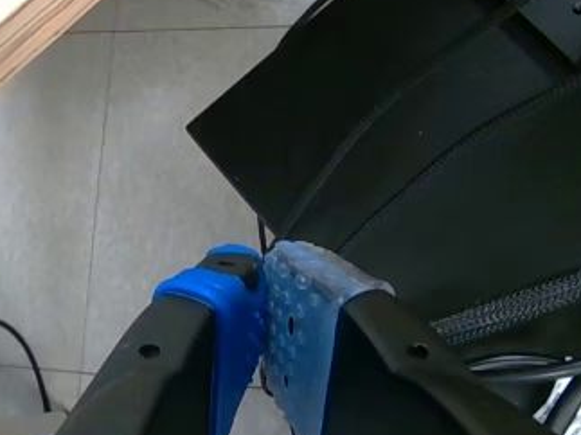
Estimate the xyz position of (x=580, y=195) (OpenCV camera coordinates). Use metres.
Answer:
(0.130, -0.010, 0.338)

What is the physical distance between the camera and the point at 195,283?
3.96 inches

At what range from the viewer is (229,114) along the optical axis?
369 millimetres

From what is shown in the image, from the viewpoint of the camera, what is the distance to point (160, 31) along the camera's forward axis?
3.023ft

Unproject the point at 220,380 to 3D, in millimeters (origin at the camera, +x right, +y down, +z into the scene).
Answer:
(-10, 24, 101)

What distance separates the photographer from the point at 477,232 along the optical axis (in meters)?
0.340

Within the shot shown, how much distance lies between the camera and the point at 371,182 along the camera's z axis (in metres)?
0.351

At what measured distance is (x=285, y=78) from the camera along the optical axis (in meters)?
0.368

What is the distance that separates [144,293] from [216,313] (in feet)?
2.574

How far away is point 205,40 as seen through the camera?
91.1cm

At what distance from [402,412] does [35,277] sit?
869 mm

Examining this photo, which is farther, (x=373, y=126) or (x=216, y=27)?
(x=216, y=27)

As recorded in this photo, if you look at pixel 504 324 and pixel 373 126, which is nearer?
pixel 504 324

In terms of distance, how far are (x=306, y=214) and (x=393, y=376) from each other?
0.272 m

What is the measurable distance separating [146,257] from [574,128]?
61.4 centimetres

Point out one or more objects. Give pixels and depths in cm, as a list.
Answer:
- tiled floor [150,106]: 90.3 cm

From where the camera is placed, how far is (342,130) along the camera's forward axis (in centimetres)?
35.9

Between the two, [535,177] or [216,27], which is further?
[216,27]
